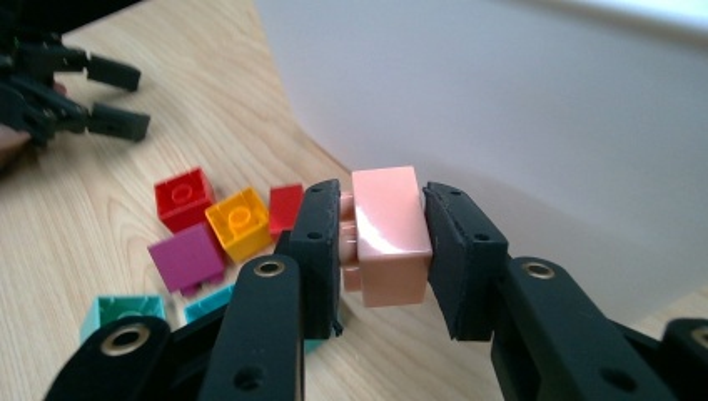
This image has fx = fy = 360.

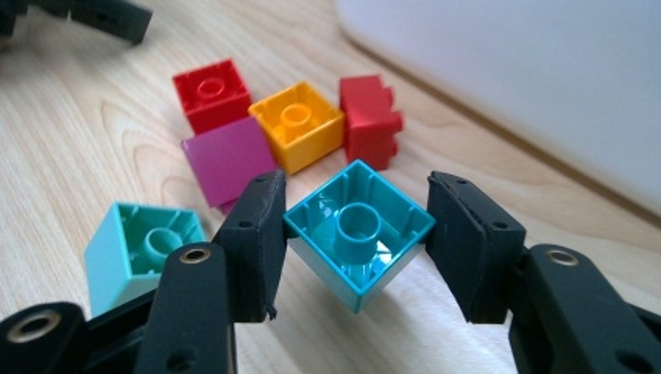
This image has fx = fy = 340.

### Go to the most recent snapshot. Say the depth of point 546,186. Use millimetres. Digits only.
153

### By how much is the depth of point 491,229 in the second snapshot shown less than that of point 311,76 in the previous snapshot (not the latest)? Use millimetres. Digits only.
124

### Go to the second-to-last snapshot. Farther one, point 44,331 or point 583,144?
point 44,331

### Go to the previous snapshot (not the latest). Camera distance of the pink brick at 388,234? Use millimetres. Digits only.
97

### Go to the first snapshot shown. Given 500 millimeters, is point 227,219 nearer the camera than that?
Yes.

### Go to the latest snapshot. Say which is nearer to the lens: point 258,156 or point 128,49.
point 258,156

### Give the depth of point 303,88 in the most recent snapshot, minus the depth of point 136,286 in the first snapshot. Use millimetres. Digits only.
-53

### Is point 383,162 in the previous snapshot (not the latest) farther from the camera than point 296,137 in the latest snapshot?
Yes.

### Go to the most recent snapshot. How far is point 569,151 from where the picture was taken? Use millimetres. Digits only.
143

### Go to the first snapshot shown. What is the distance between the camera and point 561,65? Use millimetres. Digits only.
84

